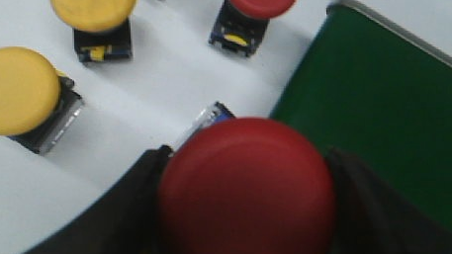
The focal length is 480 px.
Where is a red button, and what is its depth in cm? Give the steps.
Location: (247, 193)
Edge pixels: (159, 214), (334, 214)
Size in the image = 334 - 159 = 175 px
True size ≈ 3.7 cm
Depth = focal length * true size / size in the image = 480 * 3.7 / 175 = 10.1 cm
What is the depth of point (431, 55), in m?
0.248
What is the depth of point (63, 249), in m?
0.075
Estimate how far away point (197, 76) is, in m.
0.295
